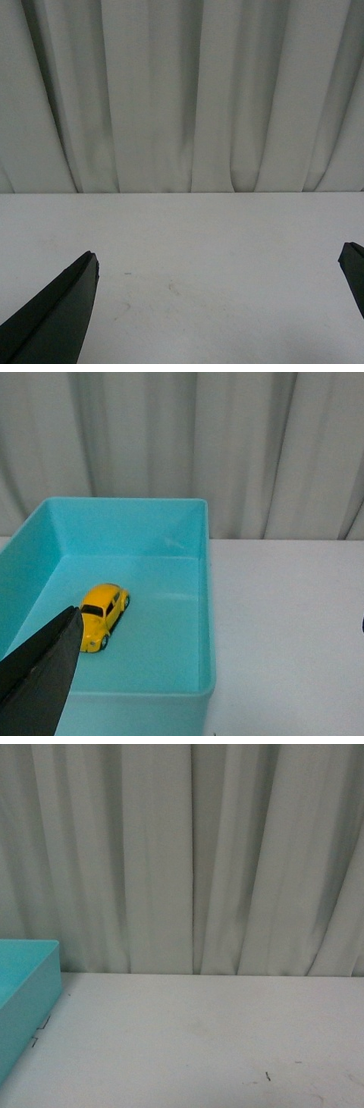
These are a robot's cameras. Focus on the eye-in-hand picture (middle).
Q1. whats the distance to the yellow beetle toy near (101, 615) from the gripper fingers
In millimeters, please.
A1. The yellow beetle toy near (101, 615) is 323 mm away.

